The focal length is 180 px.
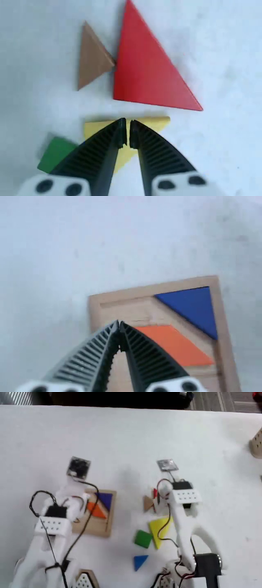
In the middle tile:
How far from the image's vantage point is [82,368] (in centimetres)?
8.6

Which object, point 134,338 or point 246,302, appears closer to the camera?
point 134,338

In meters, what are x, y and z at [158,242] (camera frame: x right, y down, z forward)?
(0.028, -0.051, 0.181)

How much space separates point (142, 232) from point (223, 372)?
146mm

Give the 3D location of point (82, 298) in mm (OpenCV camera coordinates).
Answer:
(-48, 4, 182)

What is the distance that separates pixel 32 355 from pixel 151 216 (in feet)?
0.593

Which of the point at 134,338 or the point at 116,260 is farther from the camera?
the point at 116,260

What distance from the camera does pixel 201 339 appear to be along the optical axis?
161 millimetres

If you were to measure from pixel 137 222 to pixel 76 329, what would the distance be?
12.3cm

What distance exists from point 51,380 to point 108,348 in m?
0.033

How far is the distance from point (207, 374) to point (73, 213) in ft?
0.668

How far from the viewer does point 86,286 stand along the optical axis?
0.184 meters

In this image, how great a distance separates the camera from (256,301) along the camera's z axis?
0.529 feet

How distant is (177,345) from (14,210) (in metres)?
0.226

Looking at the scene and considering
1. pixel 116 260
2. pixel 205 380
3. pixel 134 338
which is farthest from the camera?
pixel 116 260

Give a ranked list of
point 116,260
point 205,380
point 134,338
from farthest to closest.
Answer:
point 116,260, point 205,380, point 134,338

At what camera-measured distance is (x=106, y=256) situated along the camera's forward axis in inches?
7.33

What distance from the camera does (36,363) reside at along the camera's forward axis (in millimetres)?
178

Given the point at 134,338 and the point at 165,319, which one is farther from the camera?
the point at 165,319

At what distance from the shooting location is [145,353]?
9.5 centimetres

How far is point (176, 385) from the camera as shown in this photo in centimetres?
7.4

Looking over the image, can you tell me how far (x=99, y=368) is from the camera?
0.086 meters

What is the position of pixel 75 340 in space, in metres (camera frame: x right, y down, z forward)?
(-0.053, 0.044, 0.177)
